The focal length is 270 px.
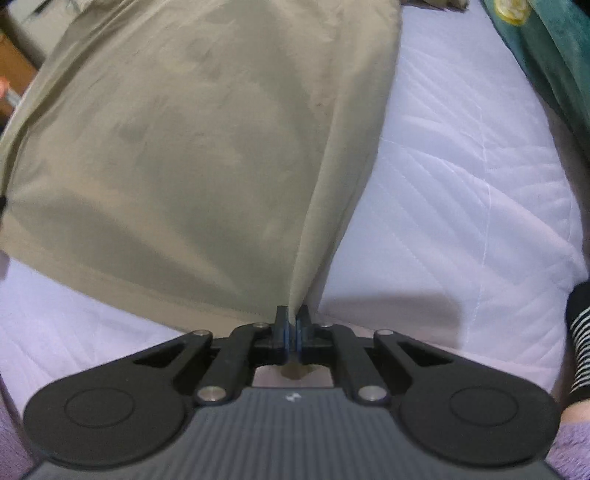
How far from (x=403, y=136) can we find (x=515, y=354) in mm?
194

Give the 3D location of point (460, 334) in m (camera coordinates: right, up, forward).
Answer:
(0.116, -0.060, 0.157)

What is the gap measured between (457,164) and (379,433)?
0.638 ft

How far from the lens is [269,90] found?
181mm

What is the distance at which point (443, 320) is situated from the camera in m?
0.159

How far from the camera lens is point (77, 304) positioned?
0.530 feet

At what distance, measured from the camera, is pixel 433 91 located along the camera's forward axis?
185mm

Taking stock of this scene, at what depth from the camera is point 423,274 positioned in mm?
164

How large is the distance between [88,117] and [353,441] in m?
0.308

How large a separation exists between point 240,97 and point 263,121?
0.030 metres

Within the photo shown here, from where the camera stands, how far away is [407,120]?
18.1 centimetres

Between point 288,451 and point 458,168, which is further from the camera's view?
point 458,168

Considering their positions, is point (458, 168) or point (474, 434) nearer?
point (474, 434)

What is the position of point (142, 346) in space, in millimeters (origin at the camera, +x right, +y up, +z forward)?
(-100, -66, 156)

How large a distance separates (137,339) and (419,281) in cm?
19.1

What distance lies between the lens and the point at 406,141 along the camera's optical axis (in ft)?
0.586

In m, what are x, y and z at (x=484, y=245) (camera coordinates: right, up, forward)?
(0.140, 0.001, 0.164)

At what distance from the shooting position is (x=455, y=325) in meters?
0.158

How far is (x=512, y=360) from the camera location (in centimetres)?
15.2

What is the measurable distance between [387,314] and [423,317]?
0.026 m
